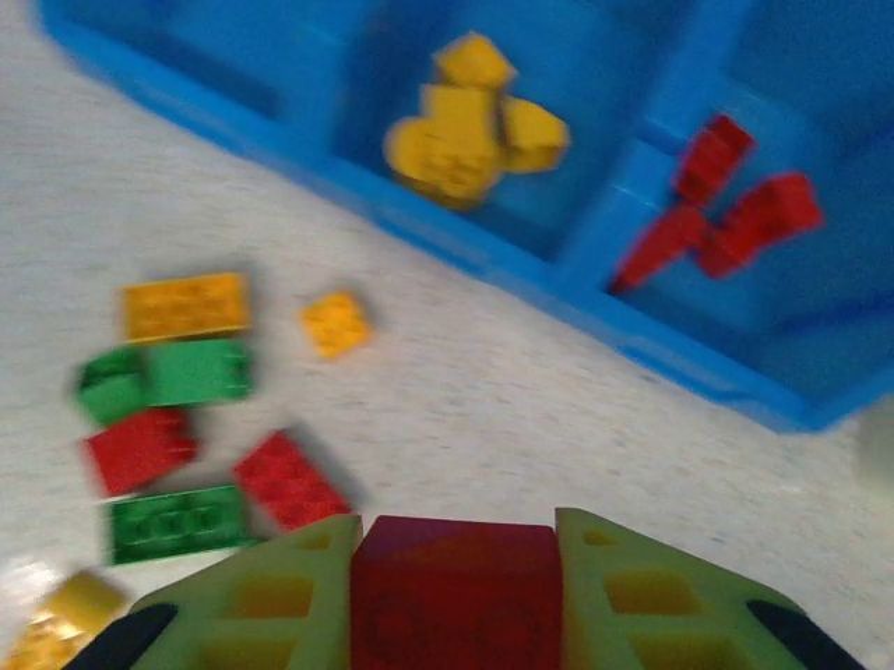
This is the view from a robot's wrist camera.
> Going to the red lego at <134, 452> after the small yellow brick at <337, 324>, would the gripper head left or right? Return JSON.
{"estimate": "left"}
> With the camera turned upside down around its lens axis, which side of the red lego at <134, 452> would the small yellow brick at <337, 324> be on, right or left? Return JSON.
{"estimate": "left"}
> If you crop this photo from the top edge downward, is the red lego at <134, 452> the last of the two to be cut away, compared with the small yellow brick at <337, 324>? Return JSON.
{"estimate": "yes"}
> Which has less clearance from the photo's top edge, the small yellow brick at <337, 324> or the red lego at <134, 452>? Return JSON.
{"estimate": "the small yellow brick"}
